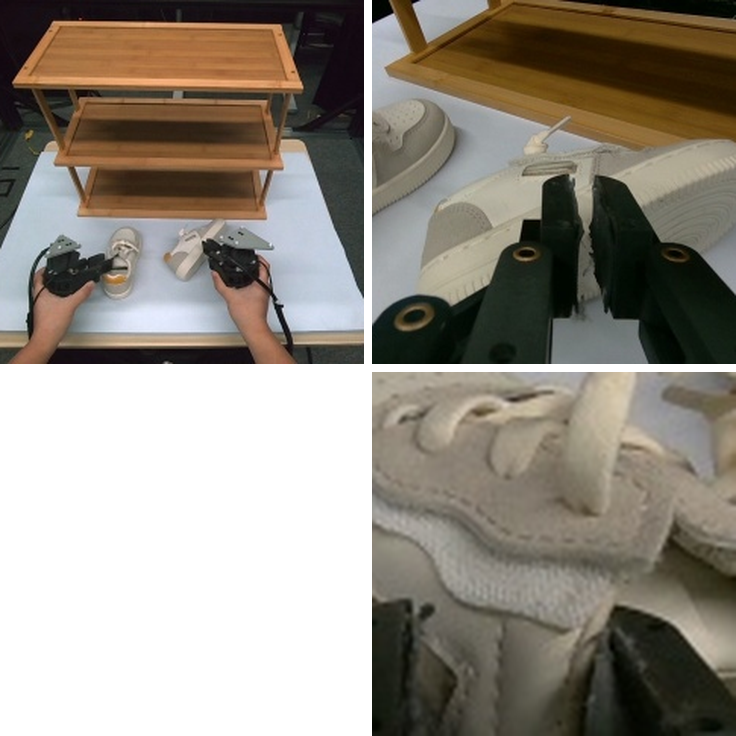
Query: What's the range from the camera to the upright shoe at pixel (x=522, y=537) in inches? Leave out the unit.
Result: 3.8
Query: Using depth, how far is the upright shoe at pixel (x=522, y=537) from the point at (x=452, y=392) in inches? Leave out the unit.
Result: 2.3
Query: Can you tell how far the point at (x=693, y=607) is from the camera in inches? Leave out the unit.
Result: 4.7
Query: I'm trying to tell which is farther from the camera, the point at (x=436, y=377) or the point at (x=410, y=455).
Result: point at (x=436, y=377)
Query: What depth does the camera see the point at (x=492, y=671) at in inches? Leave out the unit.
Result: 3.8
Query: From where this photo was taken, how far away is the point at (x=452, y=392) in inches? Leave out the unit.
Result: 5.8
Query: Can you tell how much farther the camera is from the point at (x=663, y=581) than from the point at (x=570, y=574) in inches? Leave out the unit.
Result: 0.8
